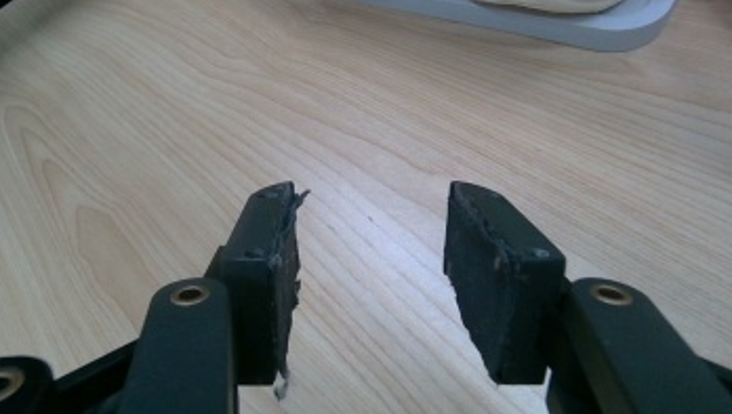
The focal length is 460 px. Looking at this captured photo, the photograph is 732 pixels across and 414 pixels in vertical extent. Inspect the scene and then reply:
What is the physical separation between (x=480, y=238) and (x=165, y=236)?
18.1cm

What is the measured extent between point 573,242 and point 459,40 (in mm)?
127

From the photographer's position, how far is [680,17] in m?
0.220

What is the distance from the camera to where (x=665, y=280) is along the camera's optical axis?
162mm

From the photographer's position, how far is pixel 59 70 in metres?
0.329

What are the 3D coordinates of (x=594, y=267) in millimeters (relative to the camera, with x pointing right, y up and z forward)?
(81, -22, 169)

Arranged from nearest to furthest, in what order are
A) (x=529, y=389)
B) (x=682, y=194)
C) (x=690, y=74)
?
1. (x=529, y=389)
2. (x=682, y=194)
3. (x=690, y=74)

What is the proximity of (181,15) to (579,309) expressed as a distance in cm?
34.6

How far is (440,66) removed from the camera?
0.239m

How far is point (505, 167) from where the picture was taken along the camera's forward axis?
0.653ft

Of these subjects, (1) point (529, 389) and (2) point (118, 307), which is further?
(2) point (118, 307)

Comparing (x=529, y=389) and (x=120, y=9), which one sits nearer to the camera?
(x=529, y=389)

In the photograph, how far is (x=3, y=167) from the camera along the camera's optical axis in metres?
0.283

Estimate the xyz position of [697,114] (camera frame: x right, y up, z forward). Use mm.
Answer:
(134, 38, 192)

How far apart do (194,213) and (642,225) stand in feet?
0.636

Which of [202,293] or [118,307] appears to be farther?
[118,307]

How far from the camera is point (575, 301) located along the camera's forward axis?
71mm

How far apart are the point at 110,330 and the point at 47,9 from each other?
0.349 meters

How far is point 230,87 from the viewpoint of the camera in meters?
0.270

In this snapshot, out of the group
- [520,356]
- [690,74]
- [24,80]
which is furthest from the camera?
[24,80]

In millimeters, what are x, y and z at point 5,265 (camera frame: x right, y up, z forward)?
(-197, -32, 236)

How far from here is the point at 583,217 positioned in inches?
7.08

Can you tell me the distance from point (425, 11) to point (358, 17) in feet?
0.138
